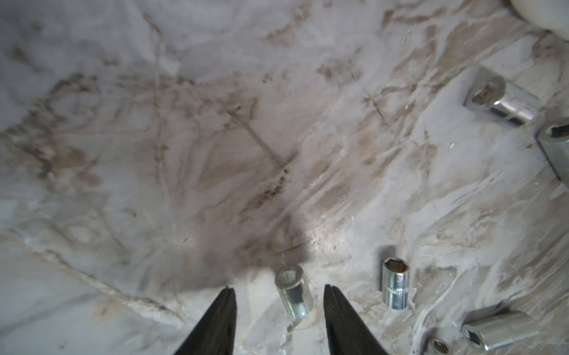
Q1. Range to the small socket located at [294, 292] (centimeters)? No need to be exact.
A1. 10cm or so.

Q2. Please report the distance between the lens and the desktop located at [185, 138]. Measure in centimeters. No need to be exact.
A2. 8cm from the camera.

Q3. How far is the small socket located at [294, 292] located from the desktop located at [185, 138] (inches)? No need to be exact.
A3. Around 3in.

